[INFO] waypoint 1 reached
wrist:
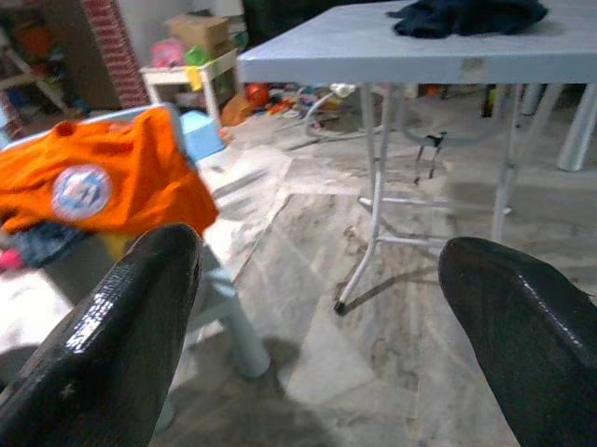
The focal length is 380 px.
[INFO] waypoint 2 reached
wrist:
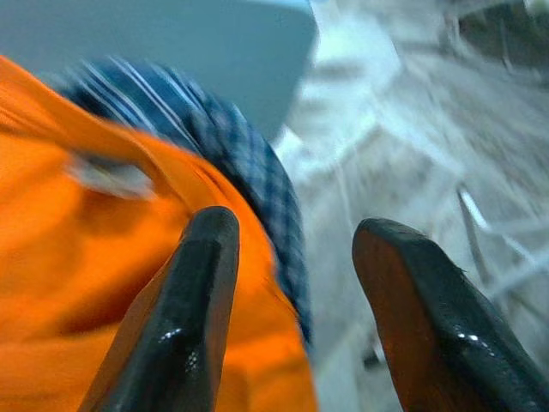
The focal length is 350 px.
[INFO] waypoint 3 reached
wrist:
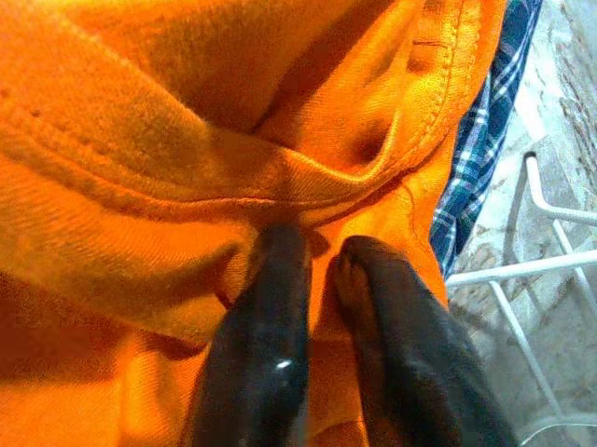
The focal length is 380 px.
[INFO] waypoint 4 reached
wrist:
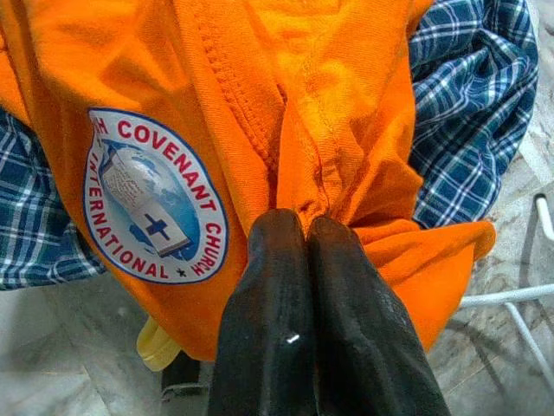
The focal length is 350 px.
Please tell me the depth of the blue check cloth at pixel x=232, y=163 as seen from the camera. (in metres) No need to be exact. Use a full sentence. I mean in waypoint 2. Relative to the camera, the blue check cloth at pixel x=232, y=163 sits at a depth of 0.19 metres.
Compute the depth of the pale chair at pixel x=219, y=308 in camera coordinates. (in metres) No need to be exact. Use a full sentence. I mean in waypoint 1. Judging by eye, the pale chair at pixel x=219, y=308 is 0.80 metres from the camera.
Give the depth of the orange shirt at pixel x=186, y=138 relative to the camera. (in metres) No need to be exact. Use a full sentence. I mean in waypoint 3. The depth at the orange shirt at pixel x=186, y=138 is 0.07 metres.
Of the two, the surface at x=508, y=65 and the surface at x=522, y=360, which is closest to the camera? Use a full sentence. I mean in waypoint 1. Looking at the surface at x=508, y=65 and the surface at x=522, y=360, what sits nearer the lens is the surface at x=522, y=360.
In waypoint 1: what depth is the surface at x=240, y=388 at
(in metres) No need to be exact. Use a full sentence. The distance from the camera to the surface at x=240, y=388 is 0.95 metres.
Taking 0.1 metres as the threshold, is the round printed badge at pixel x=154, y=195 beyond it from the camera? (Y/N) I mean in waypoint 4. Y
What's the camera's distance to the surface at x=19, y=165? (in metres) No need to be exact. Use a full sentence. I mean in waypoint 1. Judging by eye, the surface at x=19, y=165 is 0.58 metres from the camera.
